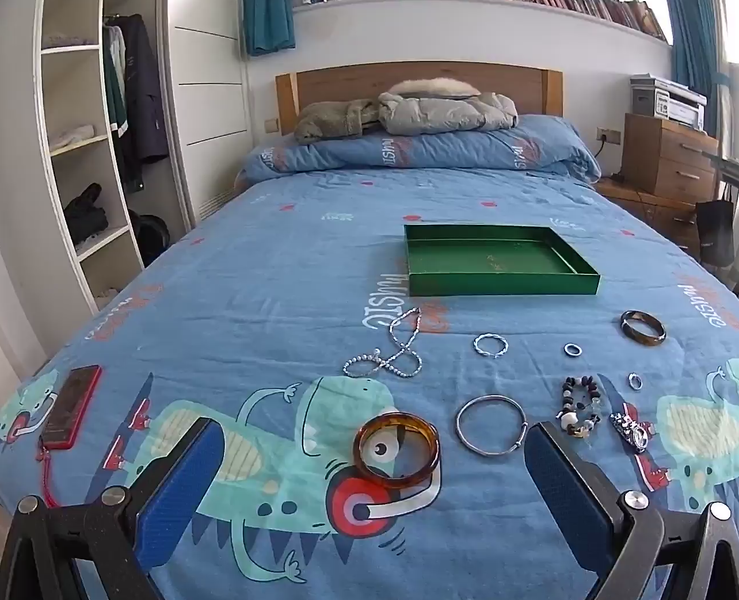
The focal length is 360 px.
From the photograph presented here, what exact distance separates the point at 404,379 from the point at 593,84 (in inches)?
82.85

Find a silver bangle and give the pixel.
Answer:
(491, 424)

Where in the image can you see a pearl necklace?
(399, 359)

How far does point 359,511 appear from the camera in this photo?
248mm

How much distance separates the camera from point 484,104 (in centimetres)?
131.5

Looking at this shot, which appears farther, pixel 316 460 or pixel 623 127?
pixel 623 127

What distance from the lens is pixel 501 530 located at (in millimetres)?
216

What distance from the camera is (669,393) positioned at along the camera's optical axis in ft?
0.94

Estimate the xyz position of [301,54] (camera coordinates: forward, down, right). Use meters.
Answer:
(1.621, -1.386, -0.384)

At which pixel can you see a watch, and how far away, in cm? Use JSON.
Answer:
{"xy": [633, 432], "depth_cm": 25.4}

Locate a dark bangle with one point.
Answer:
(643,328)

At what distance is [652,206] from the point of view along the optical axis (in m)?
1.36

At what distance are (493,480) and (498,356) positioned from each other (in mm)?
155

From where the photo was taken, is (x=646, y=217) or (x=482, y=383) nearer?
(x=482, y=383)

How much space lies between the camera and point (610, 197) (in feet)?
4.63

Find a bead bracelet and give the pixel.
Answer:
[581,404]

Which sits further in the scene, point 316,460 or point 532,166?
point 532,166

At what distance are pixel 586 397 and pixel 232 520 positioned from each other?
0.36 meters

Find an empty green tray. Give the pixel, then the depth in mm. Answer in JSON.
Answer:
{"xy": [499, 285], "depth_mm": 476}

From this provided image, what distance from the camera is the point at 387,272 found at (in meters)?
0.57

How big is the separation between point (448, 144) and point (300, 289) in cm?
108.3

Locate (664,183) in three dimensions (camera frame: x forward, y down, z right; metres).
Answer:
(1.304, -0.640, 1.538)

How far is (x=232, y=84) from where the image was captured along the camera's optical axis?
63.12 inches
